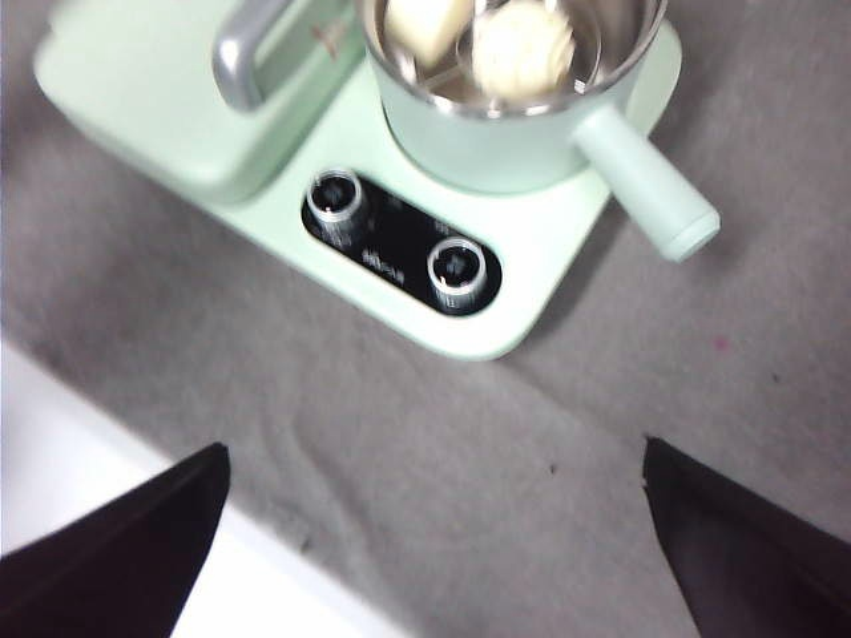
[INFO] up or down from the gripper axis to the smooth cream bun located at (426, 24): Up.
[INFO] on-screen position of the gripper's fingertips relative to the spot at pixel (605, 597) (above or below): Above.
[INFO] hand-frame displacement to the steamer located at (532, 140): Right: 1.9 inches, up: 1.8 inches, forward: 8.3 inches.
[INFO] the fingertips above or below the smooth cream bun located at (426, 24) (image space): Below.
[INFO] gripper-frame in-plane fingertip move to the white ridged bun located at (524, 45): Right: 1.8 inches, up: 3.6 inches.
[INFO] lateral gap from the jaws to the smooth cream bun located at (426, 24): Left: 0.2 inches.
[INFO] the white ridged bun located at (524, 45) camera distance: 12.6 inches.
